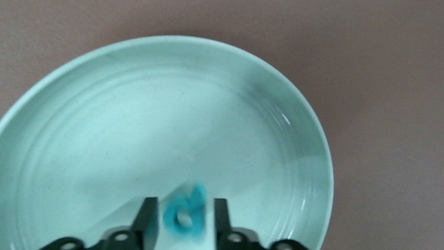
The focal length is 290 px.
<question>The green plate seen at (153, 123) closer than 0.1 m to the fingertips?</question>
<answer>Yep</answer>
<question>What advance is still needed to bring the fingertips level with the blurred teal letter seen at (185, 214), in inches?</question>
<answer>0.3 in</answer>
